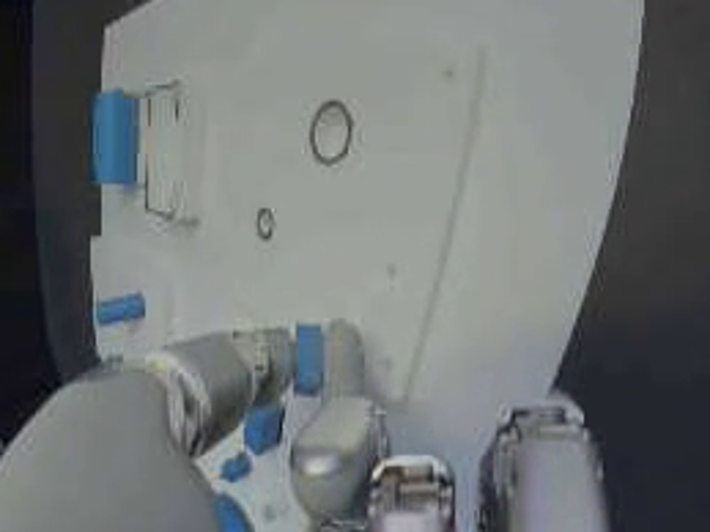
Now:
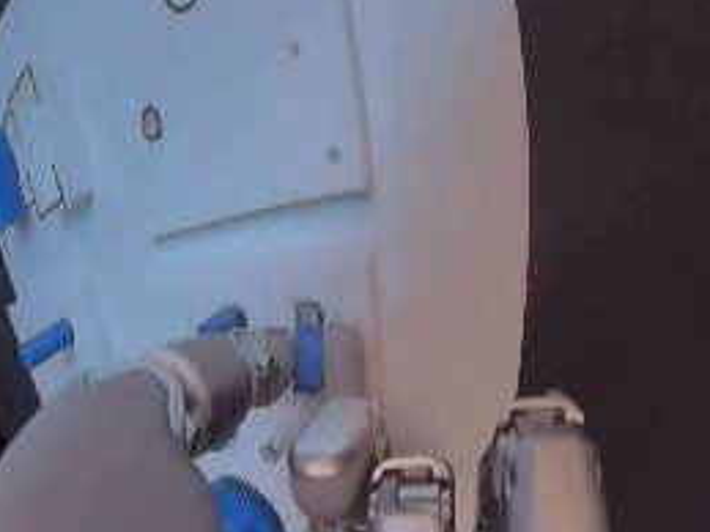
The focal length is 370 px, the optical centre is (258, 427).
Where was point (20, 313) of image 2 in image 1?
[101, 255]
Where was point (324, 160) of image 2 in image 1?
[380, 365]
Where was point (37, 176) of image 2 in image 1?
[154, 176]
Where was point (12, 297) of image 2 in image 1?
[97, 233]
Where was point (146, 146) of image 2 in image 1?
[256, 237]
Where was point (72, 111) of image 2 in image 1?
[204, 144]
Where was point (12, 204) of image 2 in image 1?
[125, 170]
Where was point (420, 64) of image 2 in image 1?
[476, 346]
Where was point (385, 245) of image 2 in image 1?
[397, 445]
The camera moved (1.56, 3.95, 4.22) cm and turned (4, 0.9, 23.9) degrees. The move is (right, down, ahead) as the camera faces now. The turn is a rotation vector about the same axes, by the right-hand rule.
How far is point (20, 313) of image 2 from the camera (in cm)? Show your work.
Match in image 1: (101, 255)
Lens distortion: too large to triangulate
Depth by eye: about 26.0 cm
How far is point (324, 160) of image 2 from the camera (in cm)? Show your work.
Match in image 1: (380, 365)
Lens distortion: too large to triangulate
Depth by eye: about 10.4 cm
